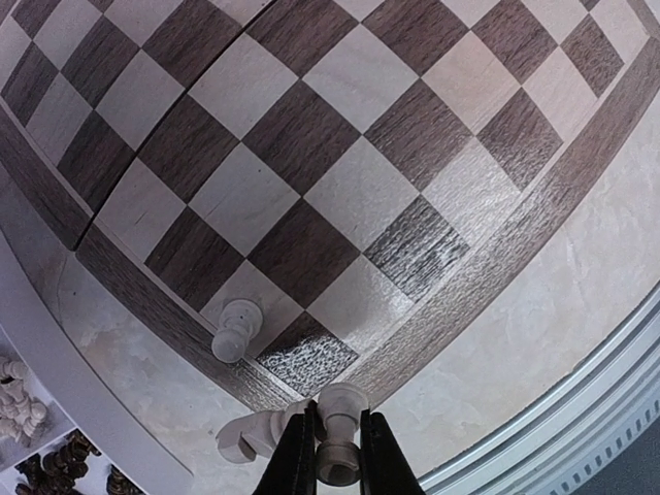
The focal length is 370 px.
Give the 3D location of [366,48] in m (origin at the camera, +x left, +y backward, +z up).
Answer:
(-0.013, -0.116, 0.071)

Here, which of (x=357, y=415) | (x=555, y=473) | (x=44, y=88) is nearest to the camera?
(x=357, y=415)

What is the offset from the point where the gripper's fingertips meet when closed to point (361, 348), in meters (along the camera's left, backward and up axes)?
(-0.011, -0.048, 0.011)

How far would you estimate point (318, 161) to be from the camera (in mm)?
125

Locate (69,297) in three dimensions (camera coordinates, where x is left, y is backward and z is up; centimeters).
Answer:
(14.1, -16.1, -2.7)

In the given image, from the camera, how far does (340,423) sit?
8.5cm

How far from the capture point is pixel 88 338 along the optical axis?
0.166 meters

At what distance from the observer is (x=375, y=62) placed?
11.8 centimetres

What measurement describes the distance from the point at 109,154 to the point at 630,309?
28.8 centimetres

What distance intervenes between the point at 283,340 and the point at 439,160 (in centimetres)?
9.1

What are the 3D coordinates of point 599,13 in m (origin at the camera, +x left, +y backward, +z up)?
(-0.125, -0.111, 0.109)

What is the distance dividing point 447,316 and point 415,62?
3.87 inches

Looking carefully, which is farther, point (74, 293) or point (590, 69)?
point (74, 293)

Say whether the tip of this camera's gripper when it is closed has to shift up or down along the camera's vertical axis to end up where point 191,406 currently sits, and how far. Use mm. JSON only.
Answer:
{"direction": "down", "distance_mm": 36}

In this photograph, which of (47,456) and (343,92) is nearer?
(343,92)

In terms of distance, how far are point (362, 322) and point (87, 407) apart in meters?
0.151

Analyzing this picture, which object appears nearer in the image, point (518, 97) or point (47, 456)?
point (518, 97)

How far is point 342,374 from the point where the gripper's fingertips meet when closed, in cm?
5.0

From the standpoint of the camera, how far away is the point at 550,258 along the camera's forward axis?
6.38 inches

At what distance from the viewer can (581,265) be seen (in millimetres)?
164

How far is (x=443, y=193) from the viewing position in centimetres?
12.9

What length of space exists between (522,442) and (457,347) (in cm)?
9.7

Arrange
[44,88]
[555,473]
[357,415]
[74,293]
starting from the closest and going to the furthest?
[357,415]
[44,88]
[74,293]
[555,473]

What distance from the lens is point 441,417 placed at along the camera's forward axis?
18.1 centimetres

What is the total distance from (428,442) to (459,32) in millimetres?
206

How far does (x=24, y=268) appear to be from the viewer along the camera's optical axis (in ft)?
0.513

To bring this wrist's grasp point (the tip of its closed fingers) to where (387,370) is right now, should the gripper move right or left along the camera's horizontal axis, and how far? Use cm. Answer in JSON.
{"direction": "right", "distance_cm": 2.2}
